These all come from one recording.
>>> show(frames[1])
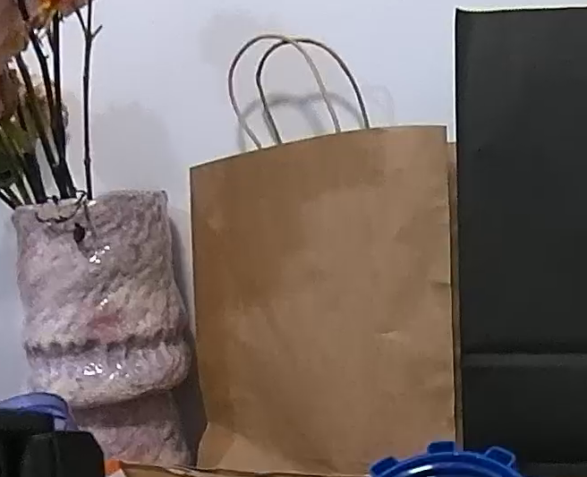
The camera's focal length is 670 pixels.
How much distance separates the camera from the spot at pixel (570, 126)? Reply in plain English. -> Seen from the camera, the spot at pixel (570, 126) lies at a depth of 33.7 cm.
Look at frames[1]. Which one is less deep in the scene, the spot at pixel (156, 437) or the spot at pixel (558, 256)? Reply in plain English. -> Between the spot at pixel (156, 437) and the spot at pixel (558, 256), the one that comes first in depth is the spot at pixel (558, 256).
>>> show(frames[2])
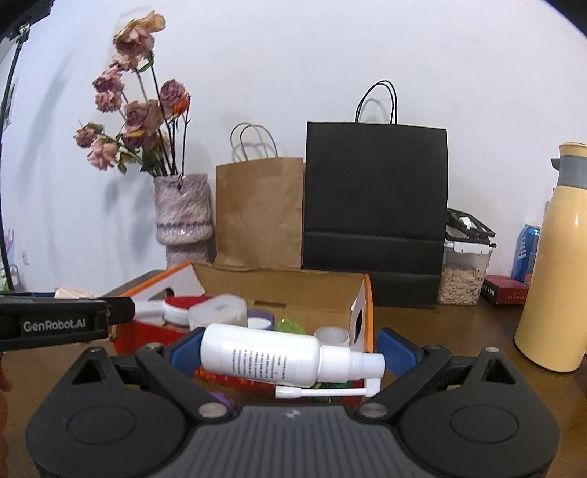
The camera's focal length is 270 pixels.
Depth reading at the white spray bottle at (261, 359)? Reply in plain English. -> The distance between the lens and the white spray bottle at (261, 359) is 11.5 cm.
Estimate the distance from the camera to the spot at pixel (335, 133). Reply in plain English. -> From the viewpoint of this photo, the spot at pixel (335, 133) is 43.1 cm away.
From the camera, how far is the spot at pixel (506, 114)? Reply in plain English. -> The camera is separated from the spot at pixel (506, 114) by 41.0 cm.
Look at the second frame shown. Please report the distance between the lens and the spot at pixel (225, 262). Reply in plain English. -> Looking through the camera, the spot at pixel (225, 262) is about 59.2 cm away.
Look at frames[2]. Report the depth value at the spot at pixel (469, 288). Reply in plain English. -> The distance between the lens and the spot at pixel (469, 288) is 44.7 cm.
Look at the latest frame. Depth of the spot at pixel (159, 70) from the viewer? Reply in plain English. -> The camera sees the spot at pixel (159, 70) at a depth of 54.7 cm.
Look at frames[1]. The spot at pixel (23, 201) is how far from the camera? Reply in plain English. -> Relative to the camera, the spot at pixel (23, 201) sits at a depth of 48.8 cm.
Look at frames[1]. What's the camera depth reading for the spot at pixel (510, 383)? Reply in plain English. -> The spot at pixel (510, 383) lies at roughly 34.4 cm from the camera.
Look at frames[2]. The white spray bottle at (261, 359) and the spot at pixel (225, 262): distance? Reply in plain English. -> distance from the white spray bottle at (261, 359) to the spot at pixel (225, 262) is roughly 50.0 cm
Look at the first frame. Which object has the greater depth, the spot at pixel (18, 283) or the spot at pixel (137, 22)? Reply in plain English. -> Between the spot at pixel (18, 283) and the spot at pixel (137, 22), the one lying at greater depth is the spot at pixel (137, 22).
